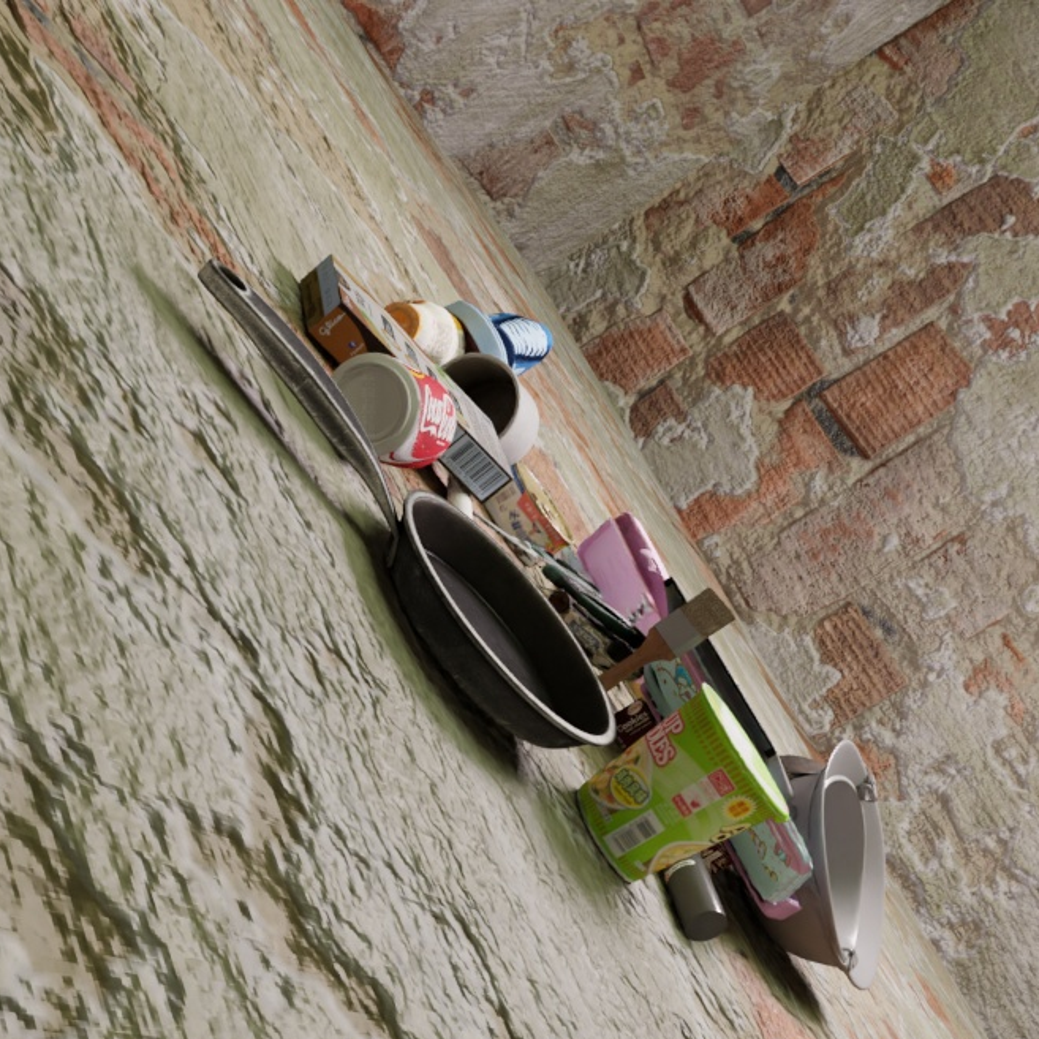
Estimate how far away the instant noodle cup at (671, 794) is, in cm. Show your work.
Edges: (599, 849), (754, 745)
Physical size: about 11.8 cm
Size in the image = sqrt((754 - 599)^2 + (849 - 745)^2) = 187 px
Focal length: about 1450 px
Depth = focal length * physical size / size in the image = 1450 * 11.8 / 187 = 91.5 cm
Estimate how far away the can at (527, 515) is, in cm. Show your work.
Edges: (511, 479), (571, 550)
Physical size: about 7.9 cm
Size in the image = sqrt((571 - 511)^2 + (550 - 479)^2) = 93 px
Depth = focal length * physical size / size in the image = 1450 * 7.9 / 93 = 123.2 cm
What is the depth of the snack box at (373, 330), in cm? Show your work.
Edges: (301, 279), (507, 485)
Physical size: about 21.3 cm
Size in the image = sqrt((507 - 301)^2 + (485 - 279)^2) = 291 px
Depth = focal length * physical size / size in the image = 1450 * 21.3 / 291 = 106.1 cm
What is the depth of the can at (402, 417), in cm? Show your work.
Edges: (366, 353), (428, 466)
Physical size: about 8.2 cm
Size in the image = sqrt((428 - 366)^2 + (466 - 353)^2) = 129 px
Depth = focal length * physical size / size in the image = 1450 * 8.2 / 129 = 92.2 cm
